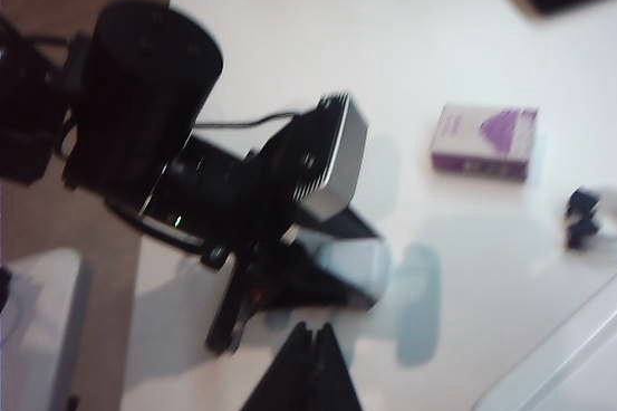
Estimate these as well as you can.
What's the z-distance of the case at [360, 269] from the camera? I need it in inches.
13.9 inches
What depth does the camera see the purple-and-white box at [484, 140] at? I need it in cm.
39.0 centimeters
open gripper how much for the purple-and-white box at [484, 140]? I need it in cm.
7.4 centimeters
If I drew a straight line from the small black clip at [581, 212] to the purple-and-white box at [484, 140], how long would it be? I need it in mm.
86 millimeters
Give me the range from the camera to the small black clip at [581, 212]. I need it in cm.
34.5 centimeters
